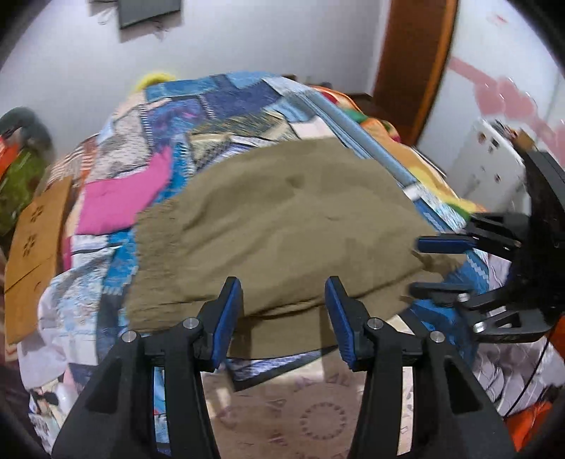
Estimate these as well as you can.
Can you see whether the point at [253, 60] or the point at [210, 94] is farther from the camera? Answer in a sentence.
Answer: The point at [253, 60] lies farther out.
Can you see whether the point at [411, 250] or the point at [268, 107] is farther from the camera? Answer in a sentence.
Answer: The point at [268, 107] lies farther out.
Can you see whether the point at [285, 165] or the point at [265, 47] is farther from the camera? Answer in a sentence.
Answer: The point at [265, 47] lies farther out.
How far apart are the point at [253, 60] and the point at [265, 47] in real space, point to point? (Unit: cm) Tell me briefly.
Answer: Around 15.3 cm, point to point.
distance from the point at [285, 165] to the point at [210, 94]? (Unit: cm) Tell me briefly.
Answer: Around 54.8 cm.
